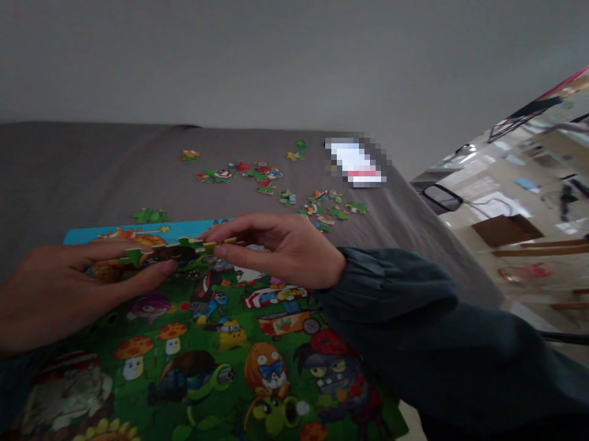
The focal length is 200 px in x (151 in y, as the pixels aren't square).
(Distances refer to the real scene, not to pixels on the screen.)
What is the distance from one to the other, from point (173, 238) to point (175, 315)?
0.108m

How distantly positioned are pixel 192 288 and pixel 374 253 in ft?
0.632

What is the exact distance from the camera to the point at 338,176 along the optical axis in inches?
14.91

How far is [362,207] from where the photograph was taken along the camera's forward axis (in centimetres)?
35.8

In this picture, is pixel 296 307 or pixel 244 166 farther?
pixel 244 166

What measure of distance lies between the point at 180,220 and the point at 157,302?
129mm

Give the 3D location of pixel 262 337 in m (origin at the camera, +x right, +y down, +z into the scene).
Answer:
(-0.032, 0.157, 0.193)

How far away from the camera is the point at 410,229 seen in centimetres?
36.2

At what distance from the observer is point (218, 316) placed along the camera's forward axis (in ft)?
0.623

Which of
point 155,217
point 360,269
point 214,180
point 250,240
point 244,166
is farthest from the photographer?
point 244,166

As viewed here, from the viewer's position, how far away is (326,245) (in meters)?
0.167

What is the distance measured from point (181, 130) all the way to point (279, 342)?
1.447ft

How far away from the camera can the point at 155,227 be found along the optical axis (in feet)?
0.732

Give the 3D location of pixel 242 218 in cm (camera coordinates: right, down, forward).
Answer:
(-4.2, -0.2, 15.5)

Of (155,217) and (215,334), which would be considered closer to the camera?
(215,334)

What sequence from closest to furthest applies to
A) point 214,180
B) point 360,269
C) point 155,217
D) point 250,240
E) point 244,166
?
point 360,269, point 250,240, point 155,217, point 214,180, point 244,166

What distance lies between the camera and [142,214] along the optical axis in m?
0.228

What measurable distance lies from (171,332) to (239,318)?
64mm

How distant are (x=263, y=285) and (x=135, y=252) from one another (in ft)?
0.464

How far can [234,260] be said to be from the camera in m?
0.151

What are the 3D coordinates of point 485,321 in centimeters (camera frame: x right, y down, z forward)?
(16.5, 11.9, 20.0)

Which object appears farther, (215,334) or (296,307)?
(296,307)

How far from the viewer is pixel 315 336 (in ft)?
0.689
